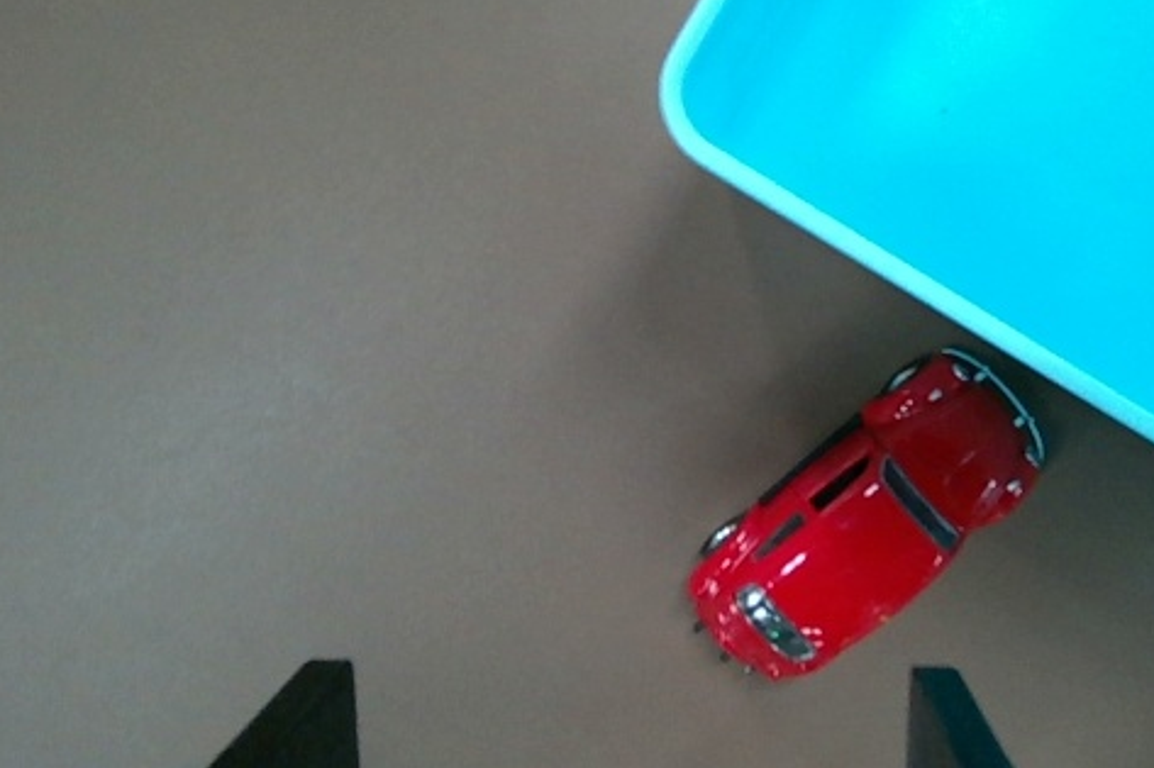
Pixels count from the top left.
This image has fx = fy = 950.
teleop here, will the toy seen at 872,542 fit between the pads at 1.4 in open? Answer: no
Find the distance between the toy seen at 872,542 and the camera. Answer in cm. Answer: Approximately 25.0 cm.
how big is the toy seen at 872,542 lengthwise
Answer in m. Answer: close to 0.112 m
